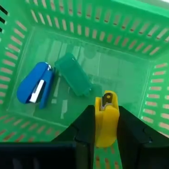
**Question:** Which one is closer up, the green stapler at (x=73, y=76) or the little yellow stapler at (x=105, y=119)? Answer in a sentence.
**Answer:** Of the green stapler at (x=73, y=76) and the little yellow stapler at (x=105, y=119), the camera is closer to the little yellow stapler.

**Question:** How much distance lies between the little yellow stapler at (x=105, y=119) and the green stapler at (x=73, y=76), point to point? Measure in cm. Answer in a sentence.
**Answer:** A string stretched from the little yellow stapler at (x=105, y=119) to the green stapler at (x=73, y=76) would measure 5.6 centimetres.

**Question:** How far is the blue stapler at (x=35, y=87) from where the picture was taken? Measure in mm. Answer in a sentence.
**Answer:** Looking through the camera, the blue stapler at (x=35, y=87) is about 126 millimetres away.

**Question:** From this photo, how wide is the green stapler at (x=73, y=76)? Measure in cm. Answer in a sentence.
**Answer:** A grasp on the green stapler at (x=73, y=76) requires a jaw opening of about 1.7 centimetres.

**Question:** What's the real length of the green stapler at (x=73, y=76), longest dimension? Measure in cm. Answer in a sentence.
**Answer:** The longest side of the green stapler at (x=73, y=76) is approximately 3.9 centimetres.

